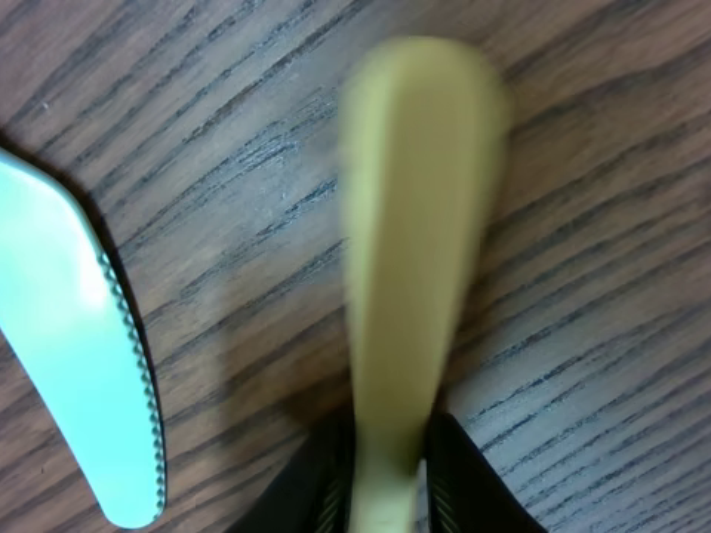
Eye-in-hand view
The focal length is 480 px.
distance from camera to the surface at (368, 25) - 0.075 m.
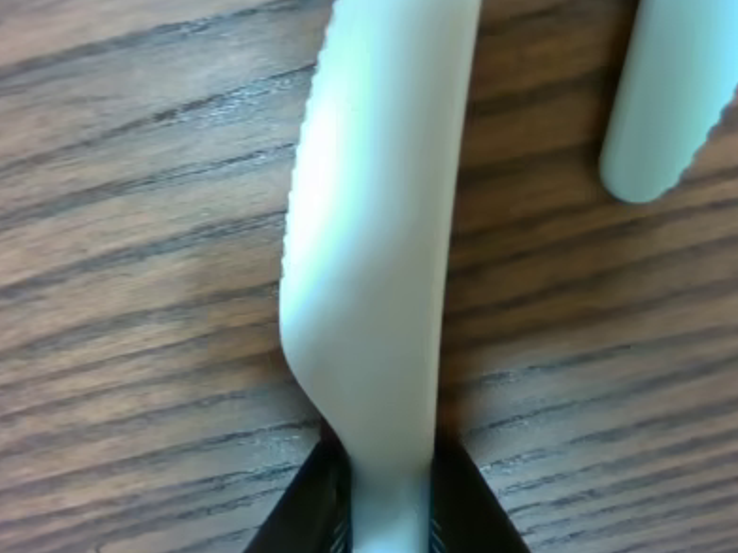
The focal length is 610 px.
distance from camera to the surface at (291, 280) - 0.084 m.
